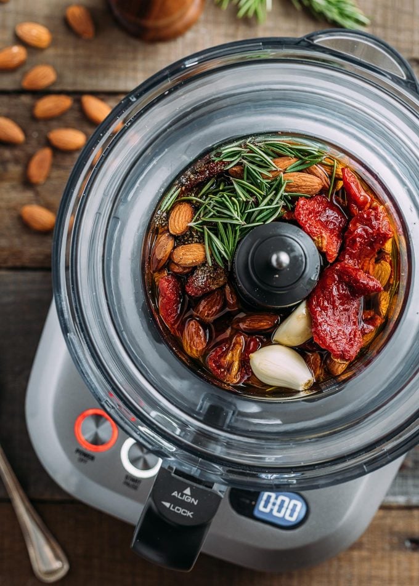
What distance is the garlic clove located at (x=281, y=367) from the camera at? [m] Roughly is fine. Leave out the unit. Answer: 0.41
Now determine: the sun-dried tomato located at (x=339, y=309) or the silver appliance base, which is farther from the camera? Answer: silver appliance base
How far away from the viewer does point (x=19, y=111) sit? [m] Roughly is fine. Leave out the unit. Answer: 0.54
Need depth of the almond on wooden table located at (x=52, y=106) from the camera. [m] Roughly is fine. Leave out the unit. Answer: 0.54
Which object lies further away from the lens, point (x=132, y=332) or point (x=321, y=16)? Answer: point (x=321, y=16)
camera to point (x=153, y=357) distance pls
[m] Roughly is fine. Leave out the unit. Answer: 0.44
